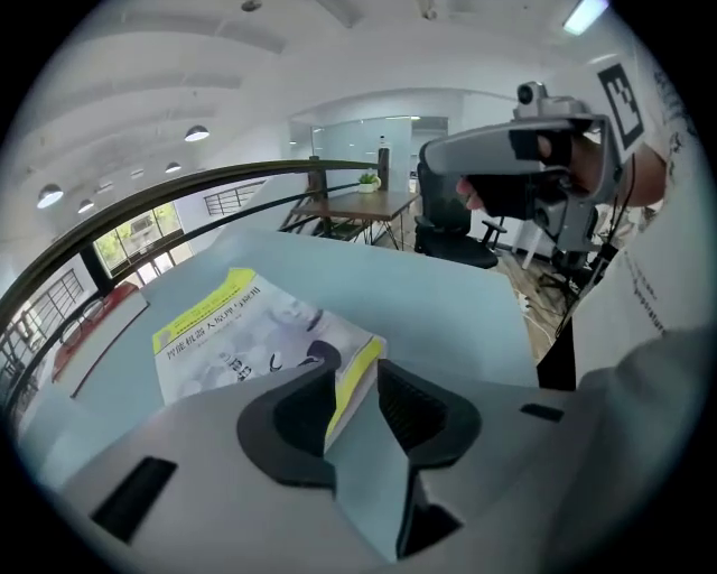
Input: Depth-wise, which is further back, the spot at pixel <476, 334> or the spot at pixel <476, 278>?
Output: The spot at pixel <476, 278>.
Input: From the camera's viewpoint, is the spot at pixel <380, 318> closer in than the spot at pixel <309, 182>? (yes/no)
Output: Yes.
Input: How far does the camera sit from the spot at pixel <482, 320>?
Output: Roughly 19.5 cm.
